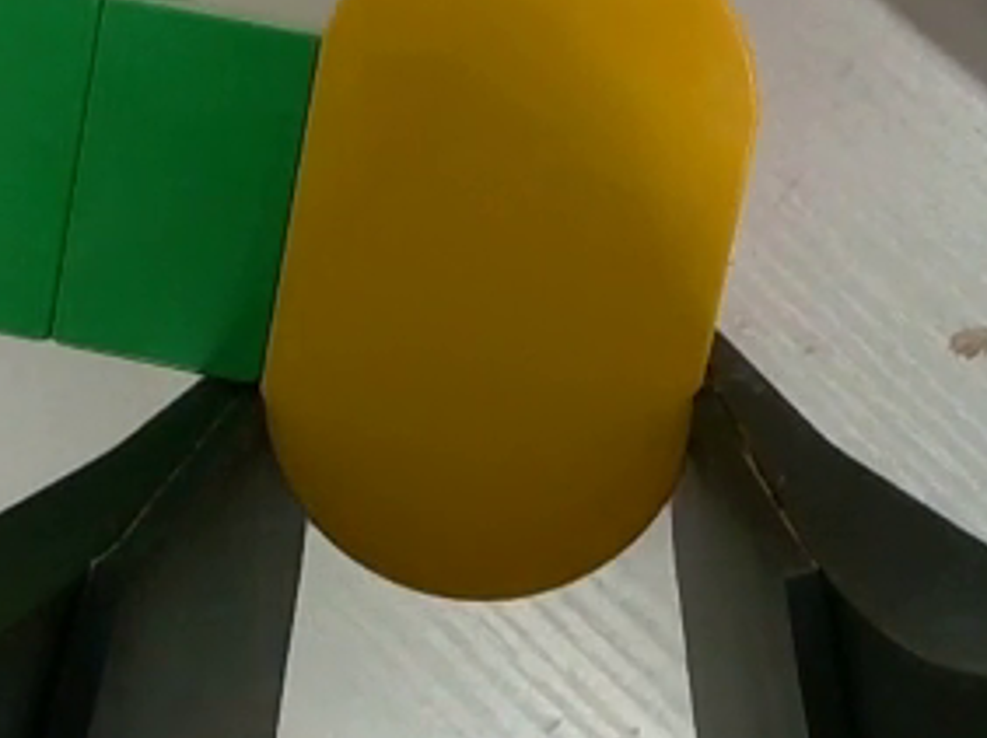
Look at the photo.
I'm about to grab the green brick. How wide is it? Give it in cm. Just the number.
1.9

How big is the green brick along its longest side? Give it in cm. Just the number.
3.0

